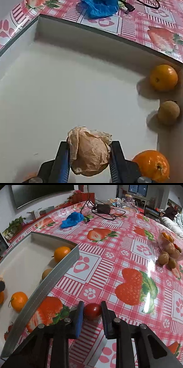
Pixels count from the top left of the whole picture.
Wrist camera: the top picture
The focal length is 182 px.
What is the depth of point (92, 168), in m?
0.10
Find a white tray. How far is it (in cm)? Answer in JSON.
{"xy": [23, 89], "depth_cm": 18.8}
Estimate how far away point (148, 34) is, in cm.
29.8
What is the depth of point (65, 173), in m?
0.09
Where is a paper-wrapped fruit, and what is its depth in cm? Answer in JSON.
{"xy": [89, 154], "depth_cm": 10.0}
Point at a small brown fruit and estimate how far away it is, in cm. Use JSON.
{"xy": [168, 113], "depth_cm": 17.8}
